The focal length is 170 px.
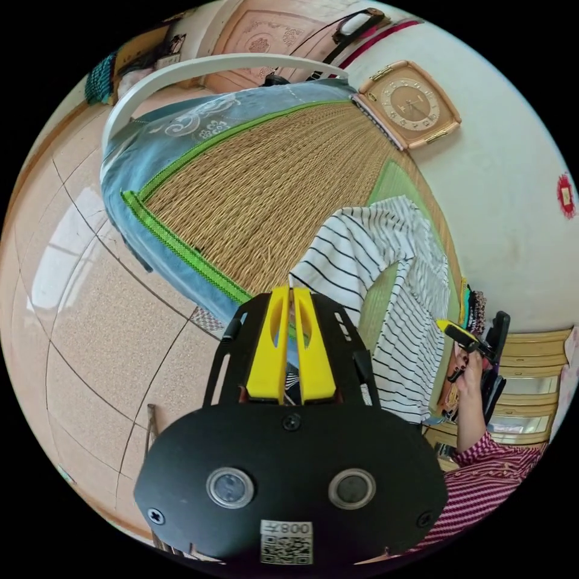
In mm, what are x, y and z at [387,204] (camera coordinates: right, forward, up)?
(232, 333, 215)

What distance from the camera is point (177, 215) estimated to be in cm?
14.6

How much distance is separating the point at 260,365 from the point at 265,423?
2.7 centimetres

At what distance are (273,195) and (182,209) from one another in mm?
116

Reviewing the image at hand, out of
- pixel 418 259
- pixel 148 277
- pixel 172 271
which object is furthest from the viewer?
pixel 148 277

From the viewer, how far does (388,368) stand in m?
0.280

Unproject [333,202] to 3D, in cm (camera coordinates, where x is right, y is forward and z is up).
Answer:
(7.0, 25.3, 15.2)

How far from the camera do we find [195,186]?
0.155 metres

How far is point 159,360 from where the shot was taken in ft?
1.702

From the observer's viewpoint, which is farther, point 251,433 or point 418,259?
point 418,259

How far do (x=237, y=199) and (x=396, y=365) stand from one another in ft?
1.323

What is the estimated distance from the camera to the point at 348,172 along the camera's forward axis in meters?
0.283

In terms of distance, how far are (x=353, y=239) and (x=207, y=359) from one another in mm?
661

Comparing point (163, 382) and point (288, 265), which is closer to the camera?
point (288, 265)

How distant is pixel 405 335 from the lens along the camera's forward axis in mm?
323

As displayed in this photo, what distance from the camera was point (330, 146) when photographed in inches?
10.53

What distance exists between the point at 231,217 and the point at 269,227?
0.159ft

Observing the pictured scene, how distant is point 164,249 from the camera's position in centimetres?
14.0

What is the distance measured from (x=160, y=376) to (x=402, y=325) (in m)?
0.843

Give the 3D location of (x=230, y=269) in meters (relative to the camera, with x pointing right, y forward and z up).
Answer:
(-0.064, 0.173, 0.026)

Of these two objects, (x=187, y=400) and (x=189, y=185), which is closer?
(x=189, y=185)

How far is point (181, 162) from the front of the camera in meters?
0.143

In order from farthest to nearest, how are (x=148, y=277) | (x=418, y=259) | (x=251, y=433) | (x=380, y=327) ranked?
(x=148, y=277) > (x=418, y=259) > (x=380, y=327) > (x=251, y=433)
